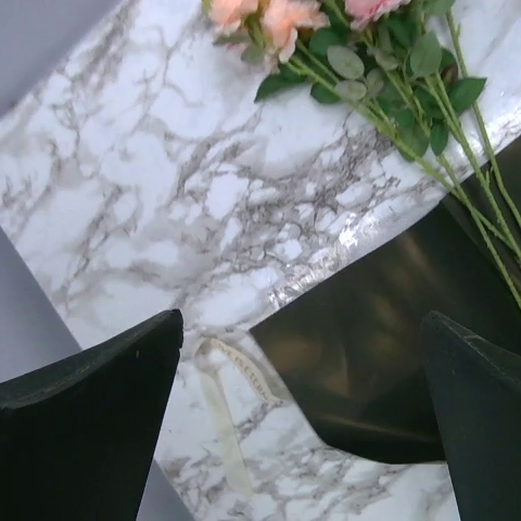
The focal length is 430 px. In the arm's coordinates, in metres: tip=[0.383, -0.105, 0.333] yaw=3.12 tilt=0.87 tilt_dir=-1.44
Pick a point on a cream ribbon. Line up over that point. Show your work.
Cream ribbon: pixel (229, 445)
Where the gripper would land: (362, 277)
Gap right in the picture ≈ -0.158 m
Gap up in the picture ≈ -0.201 m
Picture right, in the arm's axes = (cos(yaw), sin(yaw)) = (cos(3.12), sin(3.12)) = (-1.000, 0.022)
Picture up, in the arm's axes = (-sin(yaw), cos(yaw)) = (-0.022, -1.000)
Move = gap right × picture right + gap up × picture up = -0.158 × (-1.000, 0.022) + (-0.201) × (-0.022, -1.000) = (0.162, 0.198) m
Goal = tip + move = (0.383, -0.105) + (0.162, 0.198) = (0.545, 0.093) m
Length of the move = √(0.162² + 0.198²) = 0.256 m
Lined up to begin with (within 0.02 m)? 0.256 ≥ 0.02, so no
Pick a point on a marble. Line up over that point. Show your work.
Marble: pixel (149, 190)
Where the gripper would land: (362, 277)
Gap right in the picture ≈ -0.248 m
Gap up in the picture ≈ 0.100 m
Picture right, in the arm's axes = (cos(yaw), sin(yaw)) = (cos(3.12), sin(3.12)) = (-1.000, 0.022)
Picture up, in the arm's axes = (-sin(yaw), cos(yaw)) = (-0.022, -1.000)
Move = gap right × picture right + gap up × picture up = -0.248 × (-1.000, 0.022) + 0.100 × (-0.022, -1.000) = (0.246, -0.105) m
Goal = tip + move = (0.383, -0.105) + (0.246, -0.105) = (0.629, -0.210) m
Length of the move = √(0.246² + (-0.105)²) = 0.267 m
Lined up to begin with (within 0.02 m)? 0.267 ≥ 0.02, so no
